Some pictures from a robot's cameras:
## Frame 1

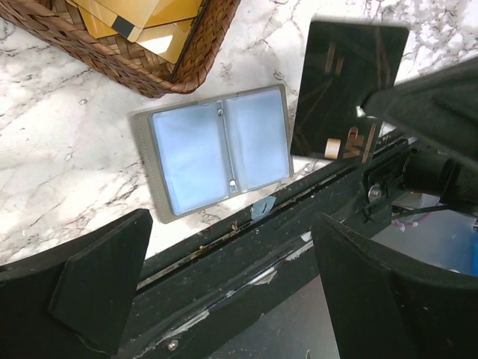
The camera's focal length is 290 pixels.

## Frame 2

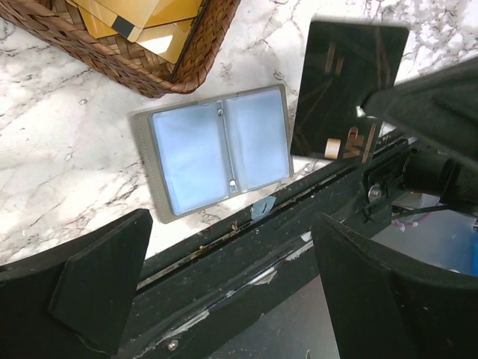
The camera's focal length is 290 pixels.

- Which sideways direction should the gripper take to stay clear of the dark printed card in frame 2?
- Left.
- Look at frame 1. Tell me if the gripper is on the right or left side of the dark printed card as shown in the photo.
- Left.
